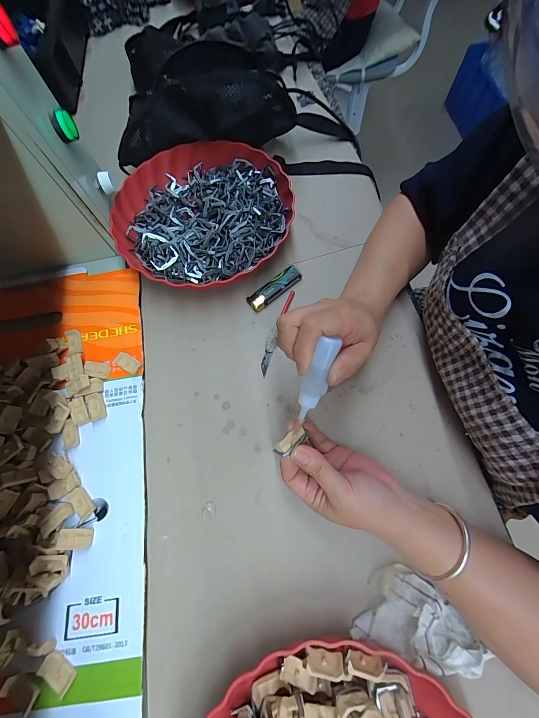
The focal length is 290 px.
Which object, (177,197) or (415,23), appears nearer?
(177,197)

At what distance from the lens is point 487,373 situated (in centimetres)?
24.5

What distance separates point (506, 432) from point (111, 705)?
0.401 metres

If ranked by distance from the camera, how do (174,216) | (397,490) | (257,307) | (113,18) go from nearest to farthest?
(397,490)
(257,307)
(174,216)
(113,18)

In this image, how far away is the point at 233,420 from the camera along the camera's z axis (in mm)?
336

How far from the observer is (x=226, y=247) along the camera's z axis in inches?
15.23

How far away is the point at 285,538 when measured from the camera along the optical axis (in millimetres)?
294

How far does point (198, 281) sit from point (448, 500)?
37.7 cm

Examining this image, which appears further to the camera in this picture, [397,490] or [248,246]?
[248,246]

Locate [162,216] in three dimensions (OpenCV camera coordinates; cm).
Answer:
(-15.6, -20.8, 41.7)

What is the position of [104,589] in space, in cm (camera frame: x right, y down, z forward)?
(-15.8, 22.0, 27.3)

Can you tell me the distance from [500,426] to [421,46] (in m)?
1.366

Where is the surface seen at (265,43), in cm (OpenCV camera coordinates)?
(-0.7, -58.1, 52.5)

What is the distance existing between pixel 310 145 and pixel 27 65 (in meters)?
0.359

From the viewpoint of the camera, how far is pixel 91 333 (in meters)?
0.363

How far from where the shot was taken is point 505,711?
25.0 centimetres

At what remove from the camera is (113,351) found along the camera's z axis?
355 millimetres

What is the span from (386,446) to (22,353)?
45.0cm

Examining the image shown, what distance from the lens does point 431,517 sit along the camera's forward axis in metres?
0.251

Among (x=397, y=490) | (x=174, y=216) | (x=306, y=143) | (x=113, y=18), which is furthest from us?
(x=113, y=18)

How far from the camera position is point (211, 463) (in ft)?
1.051

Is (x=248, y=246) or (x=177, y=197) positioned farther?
(x=177, y=197)

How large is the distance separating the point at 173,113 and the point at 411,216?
0.339 metres
